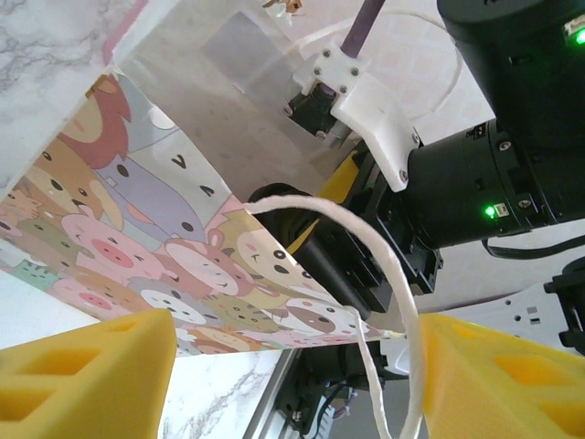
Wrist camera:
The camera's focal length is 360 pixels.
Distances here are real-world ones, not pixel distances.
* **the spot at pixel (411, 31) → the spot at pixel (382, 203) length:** 18.8 in
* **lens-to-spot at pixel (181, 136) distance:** 5.4 in
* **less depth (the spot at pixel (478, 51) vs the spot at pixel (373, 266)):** The spot at pixel (478, 51)
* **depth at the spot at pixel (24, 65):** 14.1 in
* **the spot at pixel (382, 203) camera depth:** 6.6 in
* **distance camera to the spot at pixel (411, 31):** 21.0 in
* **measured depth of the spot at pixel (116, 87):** 5.1 in
